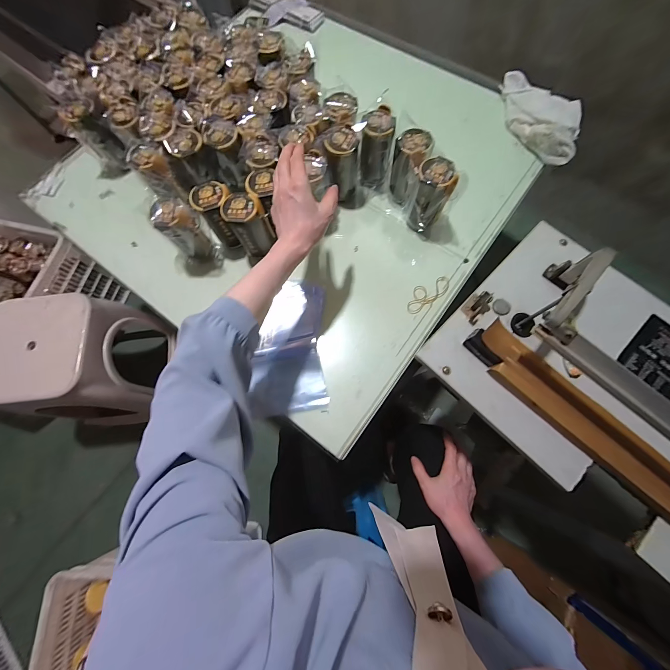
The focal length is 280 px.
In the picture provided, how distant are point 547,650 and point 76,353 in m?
1.061

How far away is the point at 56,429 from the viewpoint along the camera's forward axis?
1113 mm

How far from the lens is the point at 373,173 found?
2.064 feet

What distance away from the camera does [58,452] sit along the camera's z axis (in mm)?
1095

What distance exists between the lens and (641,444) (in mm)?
334

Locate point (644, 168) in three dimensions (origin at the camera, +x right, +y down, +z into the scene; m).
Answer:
(1.029, -0.553, 0.944)

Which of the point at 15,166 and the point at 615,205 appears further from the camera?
the point at 15,166

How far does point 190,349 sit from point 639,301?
1.951ft

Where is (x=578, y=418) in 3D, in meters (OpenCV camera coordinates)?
(0.301, 0.103, 0.351)

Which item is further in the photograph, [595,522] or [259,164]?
[595,522]

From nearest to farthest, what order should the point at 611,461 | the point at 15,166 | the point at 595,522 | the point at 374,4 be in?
the point at 611,461 → the point at 595,522 → the point at 374,4 → the point at 15,166

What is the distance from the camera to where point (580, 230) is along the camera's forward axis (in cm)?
117.4

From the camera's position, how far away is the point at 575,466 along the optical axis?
0.357m

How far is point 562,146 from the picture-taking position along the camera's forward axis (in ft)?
2.025

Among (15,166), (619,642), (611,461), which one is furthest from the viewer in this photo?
(15,166)

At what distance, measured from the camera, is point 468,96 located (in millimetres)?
673

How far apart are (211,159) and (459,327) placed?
58.5cm

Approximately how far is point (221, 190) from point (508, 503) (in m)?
1.115

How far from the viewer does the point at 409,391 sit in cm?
107.8

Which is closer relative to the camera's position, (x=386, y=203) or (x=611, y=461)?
(x=611, y=461)

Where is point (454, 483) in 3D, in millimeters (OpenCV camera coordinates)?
(221, 273, 522)

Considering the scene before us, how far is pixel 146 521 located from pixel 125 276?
23.71 inches

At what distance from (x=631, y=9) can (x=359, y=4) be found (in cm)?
86.6
